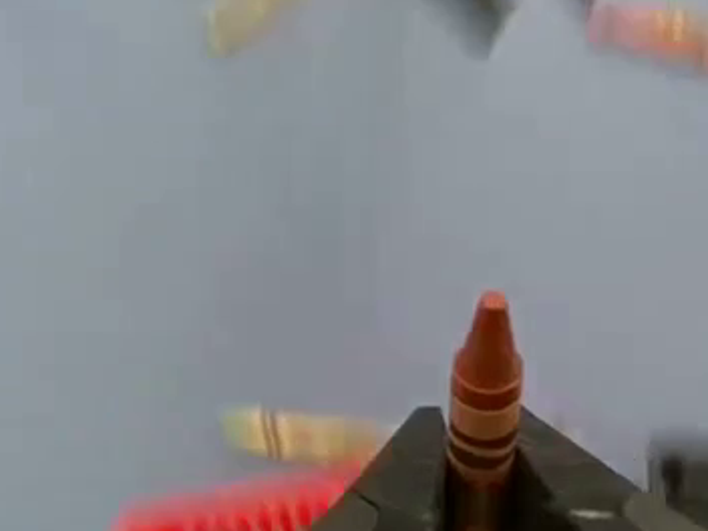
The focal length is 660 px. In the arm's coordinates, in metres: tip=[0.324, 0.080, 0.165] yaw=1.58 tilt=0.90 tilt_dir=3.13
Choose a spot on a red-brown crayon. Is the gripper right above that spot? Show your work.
Red-brown crayon: pixel (481, 431)
Spot straight below the gripper: (467, 451)
Error right in the image ≈ -0.001 m
Error up in the image ≈ -0.007 m (measured in the arm's xy plane; from this camera angle, the point appears above the landing spot)
Image right, in the arm's axes = (cos(yaw), sin(yaw)) = (cos(1.58), sin(1.58)) = (-0.009, 1.000)
Image up, in the arm's axes = (-sin(yaw), cos(yaw)) = (-1.000, -0.009)
Move = error right × image right + error up × image up = -0.001 × (-0.009, 1.000) + (-0.007) × (-1.000, -0.009) = (0.007, -0.001) m
Target = tip + move = (0.324, 0.080) + (0.007, -0.001) = (0.331, 0.079) m
Distance to move = √(0.007² + (-0.001)²) = 0.007 m
Lined up (within 0.02 m)? 0.007 < 0.02, so yes
